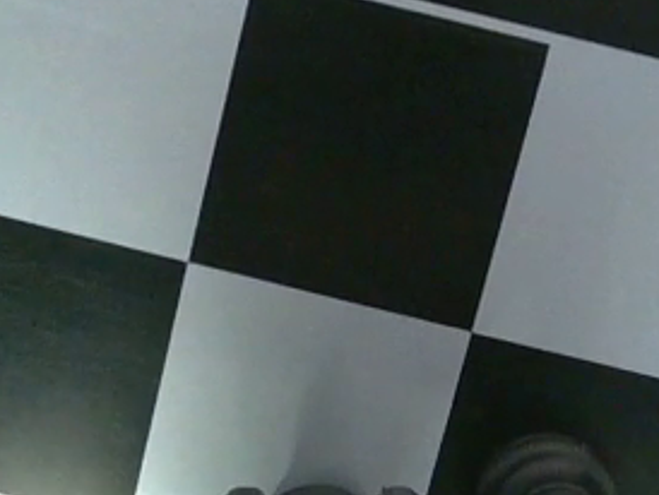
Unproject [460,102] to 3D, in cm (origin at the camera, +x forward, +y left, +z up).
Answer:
(9.9, -1.4, 1.5)

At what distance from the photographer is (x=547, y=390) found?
104 mm

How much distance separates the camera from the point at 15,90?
0.326 feet

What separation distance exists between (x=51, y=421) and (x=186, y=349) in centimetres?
1.8

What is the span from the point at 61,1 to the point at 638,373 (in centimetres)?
7.4

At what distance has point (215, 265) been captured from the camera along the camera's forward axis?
102 mm

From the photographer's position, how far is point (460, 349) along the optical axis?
0.338ft

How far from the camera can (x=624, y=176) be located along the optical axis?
0.327ft

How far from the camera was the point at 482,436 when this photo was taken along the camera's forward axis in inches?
4.12

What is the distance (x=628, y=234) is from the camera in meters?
0.101

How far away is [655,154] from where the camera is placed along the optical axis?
0.099m

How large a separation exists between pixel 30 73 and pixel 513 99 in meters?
0.051

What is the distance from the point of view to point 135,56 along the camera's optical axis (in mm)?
99

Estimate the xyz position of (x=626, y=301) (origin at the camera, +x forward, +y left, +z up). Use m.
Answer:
(0.102, -0.032, -0.006)

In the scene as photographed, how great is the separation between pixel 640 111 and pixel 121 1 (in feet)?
0.183

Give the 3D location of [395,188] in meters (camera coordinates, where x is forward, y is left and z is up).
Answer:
(0.100, -0.007, 0.006)

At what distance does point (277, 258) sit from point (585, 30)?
0.132 ft
